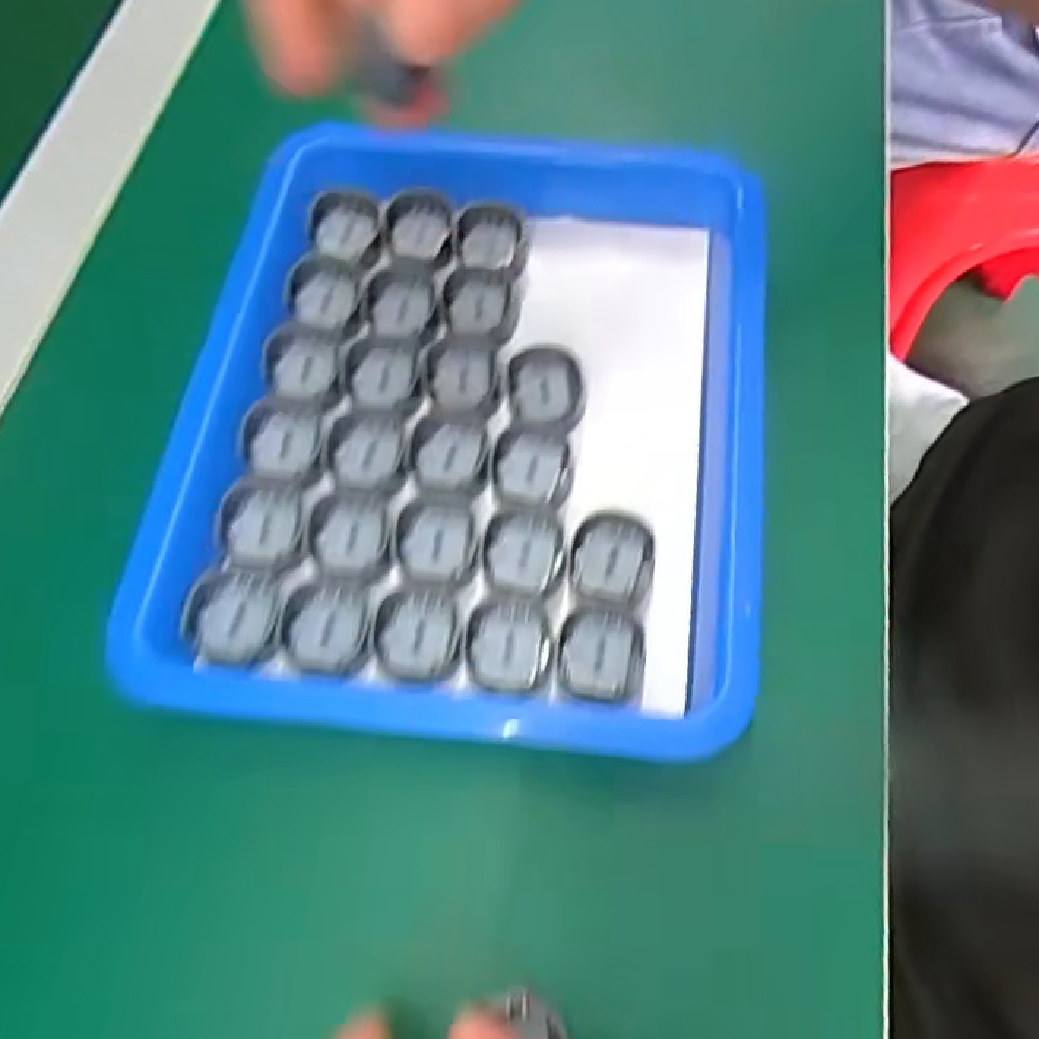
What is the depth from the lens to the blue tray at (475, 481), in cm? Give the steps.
Opposite edges: (111, 600), (761, 600)
Physical span across the line of sight ~ 20.7 cm
Apparent span = 761 - 111 = 650 px
Focal length ~ 890 px
Distance from the camera = focal length * physical span / apparent span = 890 * 20.7 / 650 = 28.3 cm
